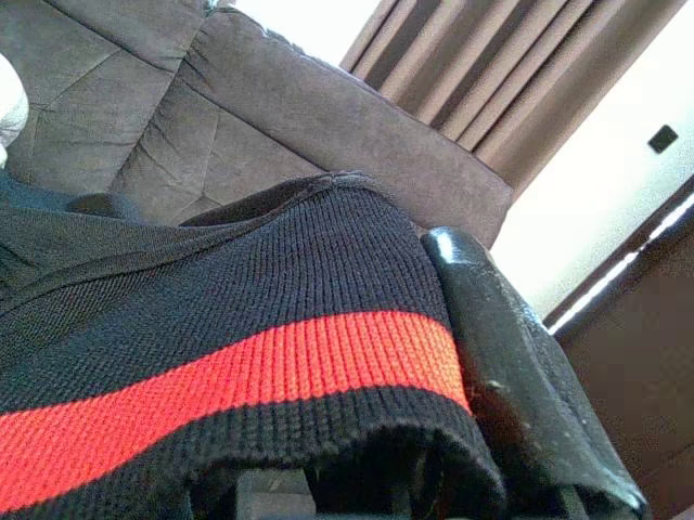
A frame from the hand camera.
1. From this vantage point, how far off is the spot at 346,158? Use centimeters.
96.3
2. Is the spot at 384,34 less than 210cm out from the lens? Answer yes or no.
yes
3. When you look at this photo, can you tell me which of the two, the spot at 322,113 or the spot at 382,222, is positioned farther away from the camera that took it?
spot at 322,113
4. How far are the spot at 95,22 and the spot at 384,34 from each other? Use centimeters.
65.6
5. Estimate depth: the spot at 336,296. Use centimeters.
6.3
